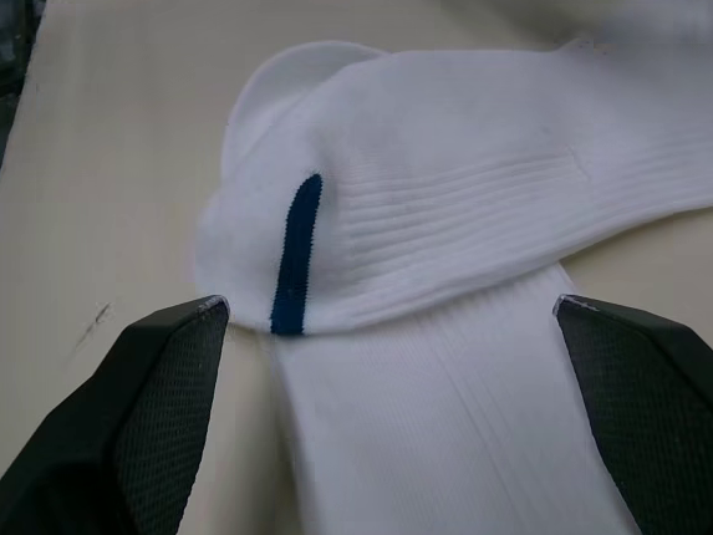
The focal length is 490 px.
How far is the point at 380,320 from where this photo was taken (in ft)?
0.390

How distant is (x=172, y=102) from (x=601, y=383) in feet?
0.582

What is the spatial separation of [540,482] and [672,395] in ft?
0.123

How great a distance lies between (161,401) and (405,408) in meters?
0.056

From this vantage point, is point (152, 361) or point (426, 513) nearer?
point (152, 361)

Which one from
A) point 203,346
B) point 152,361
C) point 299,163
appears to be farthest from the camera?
point 299,163

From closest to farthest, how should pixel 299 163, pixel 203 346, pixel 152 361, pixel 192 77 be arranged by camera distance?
pixel 152 361 < pixel 203 346 < pixel 299 163 < pixel 192 77

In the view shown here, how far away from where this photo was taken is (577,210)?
13.1cm

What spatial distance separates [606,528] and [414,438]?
38mm

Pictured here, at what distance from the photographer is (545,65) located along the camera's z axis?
168mm

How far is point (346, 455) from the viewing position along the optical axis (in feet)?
0.344

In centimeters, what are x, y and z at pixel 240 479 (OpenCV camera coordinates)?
(-2.5, 4.7, 10.7)

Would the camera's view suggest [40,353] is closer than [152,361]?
No

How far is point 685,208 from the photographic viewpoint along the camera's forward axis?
12.8cm

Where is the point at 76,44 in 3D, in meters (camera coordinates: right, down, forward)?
(-0.134, -0.107, 0.229)

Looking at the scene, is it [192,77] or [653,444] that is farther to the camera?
[192,77]

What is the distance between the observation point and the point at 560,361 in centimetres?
10.8

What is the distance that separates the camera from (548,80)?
0.163 m

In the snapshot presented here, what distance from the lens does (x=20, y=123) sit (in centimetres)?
19.8

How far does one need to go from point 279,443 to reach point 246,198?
6.2cm

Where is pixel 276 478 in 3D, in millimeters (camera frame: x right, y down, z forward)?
(-17, 46, 106)

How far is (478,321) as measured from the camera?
0.116 meters

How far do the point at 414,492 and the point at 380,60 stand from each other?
0.415ft
